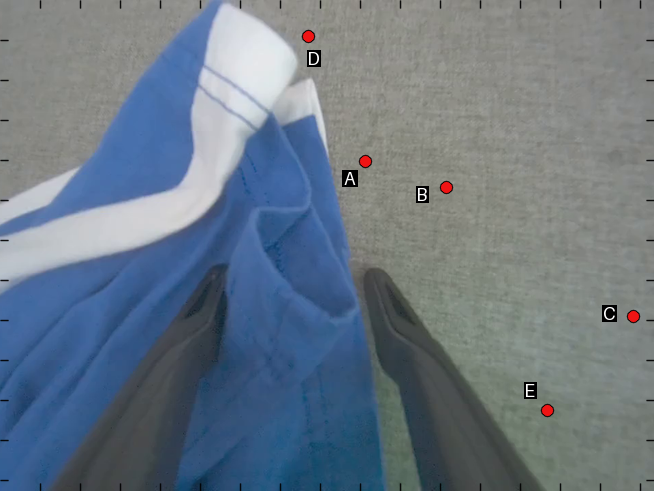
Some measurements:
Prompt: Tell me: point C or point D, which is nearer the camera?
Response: It looks like point C is nearer.

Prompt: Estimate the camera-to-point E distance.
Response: Maybe 106 millimetres.

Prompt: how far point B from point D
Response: Straight line: 80 millimetres.

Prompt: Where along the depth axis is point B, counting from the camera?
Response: About 117 millimetres.

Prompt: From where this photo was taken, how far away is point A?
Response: Roughly 121 millimetres.

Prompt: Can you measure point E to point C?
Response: Just about 38 millimetres.

